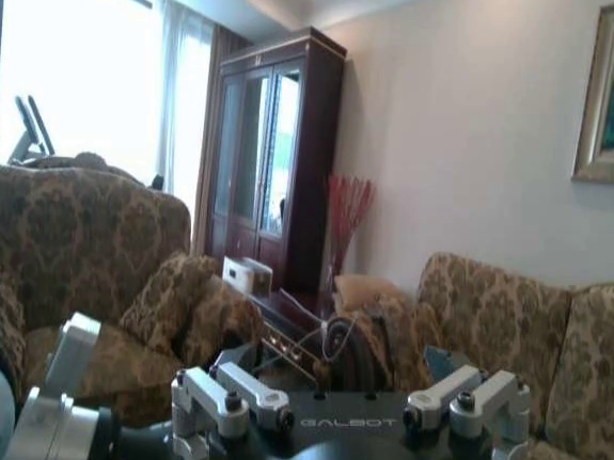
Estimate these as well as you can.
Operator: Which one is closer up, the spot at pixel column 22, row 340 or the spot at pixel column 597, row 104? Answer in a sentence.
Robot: Looking at the spot at pixel column 22, row 340 and the spot at pixel column 597, row 104, what sits nearer the lens is the spot at pixel column 22, row 340.
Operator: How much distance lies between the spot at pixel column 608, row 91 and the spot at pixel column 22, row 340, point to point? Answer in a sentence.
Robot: From the spot at pixel column 608, row 91 to the spot at pixel column 22, row 340 it is 2.67 m.
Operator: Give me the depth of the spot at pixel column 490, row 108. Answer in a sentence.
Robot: Relative to the camera, the spot at pixel column 490, row 108 sits at a depth of 2.11 m.
